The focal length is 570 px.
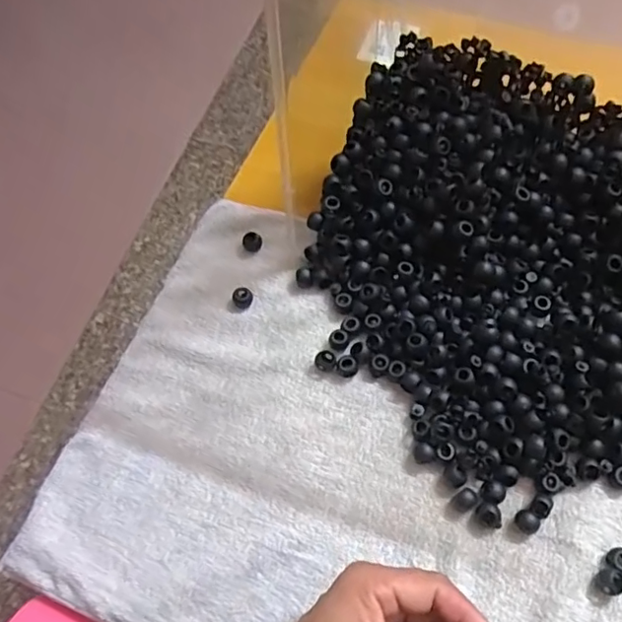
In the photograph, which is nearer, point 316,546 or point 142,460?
point 316,546

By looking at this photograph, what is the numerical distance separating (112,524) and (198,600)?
7.8 cm

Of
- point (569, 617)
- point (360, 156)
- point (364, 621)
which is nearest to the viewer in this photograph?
point (364, 621)

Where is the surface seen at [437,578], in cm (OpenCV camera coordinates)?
(6.7, 14.2, 29.4)

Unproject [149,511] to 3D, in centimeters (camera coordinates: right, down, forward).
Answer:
(-10.8, 13.4, 38.5)

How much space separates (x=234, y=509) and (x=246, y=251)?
0.20 meters

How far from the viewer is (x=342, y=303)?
43.1cm

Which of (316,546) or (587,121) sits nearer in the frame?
(316,546)

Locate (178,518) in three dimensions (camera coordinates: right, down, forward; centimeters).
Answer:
(-8.8, 13.8, 38.2)

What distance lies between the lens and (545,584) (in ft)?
1.10

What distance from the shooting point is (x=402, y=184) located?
0.43 m

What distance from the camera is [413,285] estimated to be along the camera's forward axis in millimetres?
418

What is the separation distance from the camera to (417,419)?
38.5cm

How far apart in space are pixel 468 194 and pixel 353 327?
12.5 cm

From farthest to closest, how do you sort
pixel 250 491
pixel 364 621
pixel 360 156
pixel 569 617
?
1. pixel 360 156
2. pixel 250 491
3. pixel 569 617
4. pixel 364 621

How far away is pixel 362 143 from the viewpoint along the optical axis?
44.0 centimetres

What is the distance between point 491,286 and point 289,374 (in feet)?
0.52

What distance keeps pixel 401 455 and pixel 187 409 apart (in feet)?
0.51

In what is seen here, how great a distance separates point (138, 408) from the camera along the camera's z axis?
0.42m

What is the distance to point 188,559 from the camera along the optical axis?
1.213 ft

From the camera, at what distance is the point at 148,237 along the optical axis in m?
1.13

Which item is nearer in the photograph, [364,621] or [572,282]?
[364,621]

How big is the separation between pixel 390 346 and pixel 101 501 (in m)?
0.23
